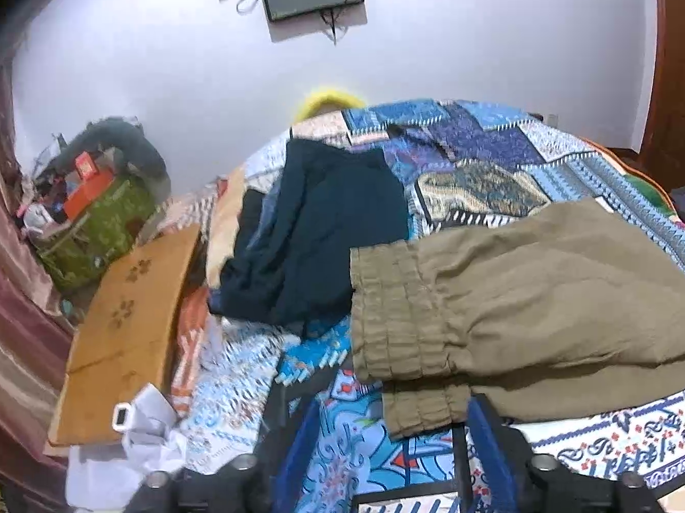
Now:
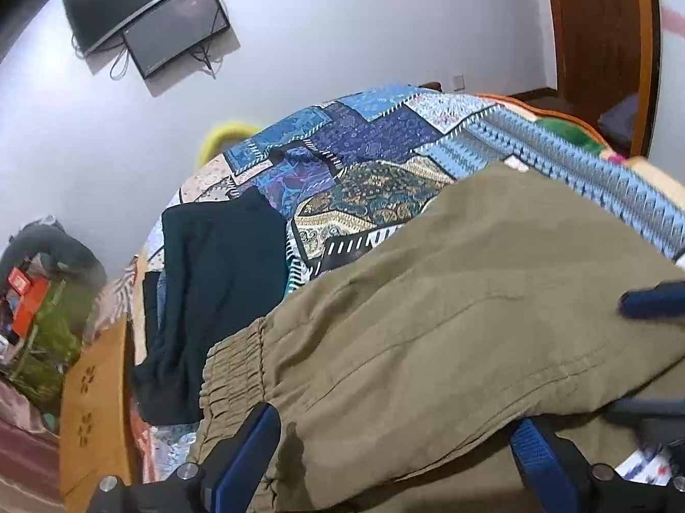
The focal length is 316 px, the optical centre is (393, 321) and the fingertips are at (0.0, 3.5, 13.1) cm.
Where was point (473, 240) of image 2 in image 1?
[579, 240]
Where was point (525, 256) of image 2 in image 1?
[615, 260]
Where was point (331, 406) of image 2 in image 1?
[508, 302]
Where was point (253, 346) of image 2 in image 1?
[403, 255]
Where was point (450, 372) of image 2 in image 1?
[584, 311]
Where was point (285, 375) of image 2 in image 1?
[441, 281]
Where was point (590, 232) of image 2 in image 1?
[659, 265]
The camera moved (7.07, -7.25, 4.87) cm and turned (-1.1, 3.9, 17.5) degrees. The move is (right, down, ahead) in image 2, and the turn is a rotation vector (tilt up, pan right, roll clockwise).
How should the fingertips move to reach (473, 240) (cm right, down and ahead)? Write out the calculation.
Match in image 1: (579, 240)
Lens distortion: too large to triangulate
Depth ≈ 21.4 cm
Right of the camera ≈ 5.7 cm
Down from the camera ≈ -5.7 cm
From the fingertips = (right, down, depth) − fingertips = (5.7, -5.7, 21.4) − (0.0, 3.5, 13.1) = (5.7, -9.2, 8.3) cm
Between the fingers? no
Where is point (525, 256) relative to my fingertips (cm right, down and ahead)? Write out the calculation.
Match in image 1: (615, 260)
Lens distortion: too large to triangulate
Depth ≈ 19.7 cm
Right of the camera ≈ 8.9 cm
Down from the camera ≈ -4.4 cm
From the fingertips = (right, down, depth) − fingertips = (8.9, -4.4, 19.7) − (0.0, 3.5, 13.1) = (8.9, -7.9, 6.6) cm
Between the fingers? no
